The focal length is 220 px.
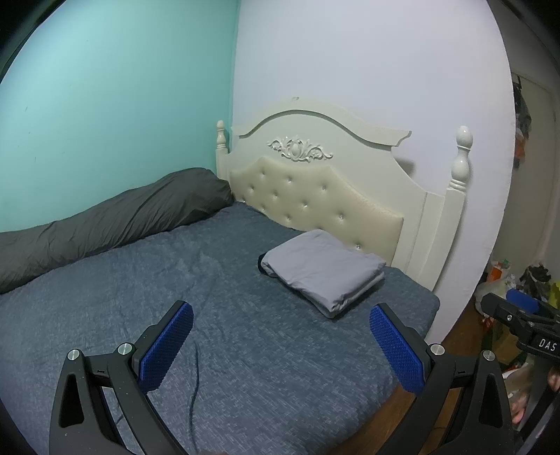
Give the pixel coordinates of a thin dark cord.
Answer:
(195,385)

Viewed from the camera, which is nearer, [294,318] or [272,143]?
[294,318]

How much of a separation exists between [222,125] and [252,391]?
4.377 ft

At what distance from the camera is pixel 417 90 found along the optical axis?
0.503m

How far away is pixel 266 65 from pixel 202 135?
572 mm

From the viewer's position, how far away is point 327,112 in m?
0.752

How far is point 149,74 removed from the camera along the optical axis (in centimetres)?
75.6

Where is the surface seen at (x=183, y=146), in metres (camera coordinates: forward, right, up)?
(1.118, -0.576, 0.553)

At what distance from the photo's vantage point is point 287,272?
0.646 m

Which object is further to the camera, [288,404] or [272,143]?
[272,143]

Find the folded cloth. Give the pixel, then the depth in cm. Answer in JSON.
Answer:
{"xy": [324, 269], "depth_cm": 61.7}

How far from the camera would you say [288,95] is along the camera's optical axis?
889 mm

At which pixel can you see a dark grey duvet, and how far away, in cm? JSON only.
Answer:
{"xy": [105, 224], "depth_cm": 82.2}

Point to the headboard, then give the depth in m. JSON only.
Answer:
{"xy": [314, 196], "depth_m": 0.940}

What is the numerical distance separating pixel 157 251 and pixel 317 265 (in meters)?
0.685

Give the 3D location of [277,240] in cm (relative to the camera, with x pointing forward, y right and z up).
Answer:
(94.2, -1.0, -0.4)

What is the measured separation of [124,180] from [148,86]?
549mm

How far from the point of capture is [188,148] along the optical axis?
114.5 centimetres

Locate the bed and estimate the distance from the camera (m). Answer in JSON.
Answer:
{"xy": [245, 350], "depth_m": 0.470}

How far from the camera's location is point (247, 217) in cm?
114.4

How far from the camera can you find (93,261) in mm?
731

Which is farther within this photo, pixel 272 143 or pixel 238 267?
pixel 272 143
